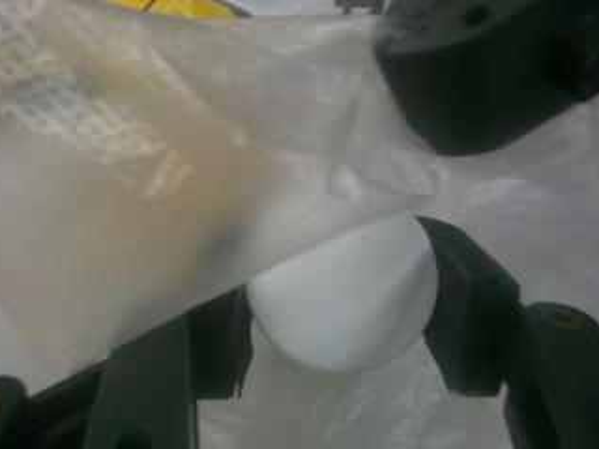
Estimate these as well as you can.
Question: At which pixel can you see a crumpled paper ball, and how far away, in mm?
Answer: The camera can't see the crumpled paper ball from here.

